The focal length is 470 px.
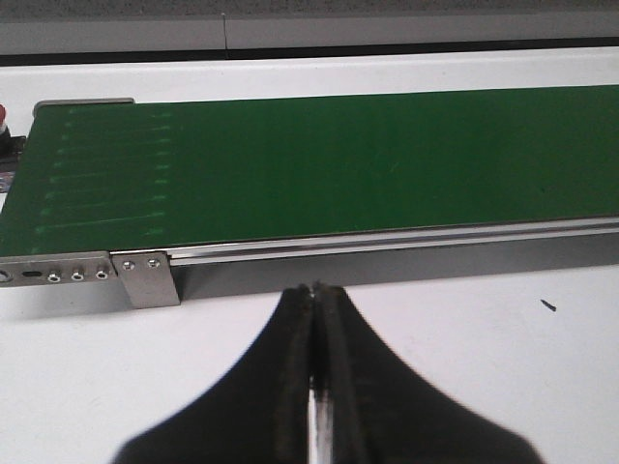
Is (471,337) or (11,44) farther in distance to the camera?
(11,44)

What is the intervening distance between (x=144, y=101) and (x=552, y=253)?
1.389ft

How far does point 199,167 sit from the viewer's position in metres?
0.356

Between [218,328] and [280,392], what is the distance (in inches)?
11.48

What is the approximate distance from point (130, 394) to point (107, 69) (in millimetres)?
375

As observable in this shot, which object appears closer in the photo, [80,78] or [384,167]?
[384,167]

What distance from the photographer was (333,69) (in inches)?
22.11

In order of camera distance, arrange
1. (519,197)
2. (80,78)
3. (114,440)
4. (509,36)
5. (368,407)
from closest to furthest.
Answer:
(368,407) < (114,440) < (519,197) < (80,78) < (509,36)

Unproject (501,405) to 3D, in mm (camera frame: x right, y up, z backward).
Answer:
(129, -131, -322)

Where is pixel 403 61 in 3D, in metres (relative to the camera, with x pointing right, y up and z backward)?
(0.113, 0.181, -0.577)

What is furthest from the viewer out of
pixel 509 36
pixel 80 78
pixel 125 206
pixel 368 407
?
pixel 509 36

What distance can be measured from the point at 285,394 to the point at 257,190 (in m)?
0.279

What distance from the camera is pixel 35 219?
0.317 metres

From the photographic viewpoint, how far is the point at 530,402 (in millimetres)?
324

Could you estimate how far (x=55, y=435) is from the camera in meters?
0.296

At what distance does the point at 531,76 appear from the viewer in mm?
568

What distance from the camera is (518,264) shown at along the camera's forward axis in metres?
0.398

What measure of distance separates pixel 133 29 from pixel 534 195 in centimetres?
44.4

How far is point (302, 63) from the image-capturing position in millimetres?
567

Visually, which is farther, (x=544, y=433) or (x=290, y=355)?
(x=544, y=433)

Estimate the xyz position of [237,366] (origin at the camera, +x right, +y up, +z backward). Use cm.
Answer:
(-1.2, -2.6, -7.9)

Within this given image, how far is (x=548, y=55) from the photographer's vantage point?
0.601m

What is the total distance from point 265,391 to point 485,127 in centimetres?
37.8
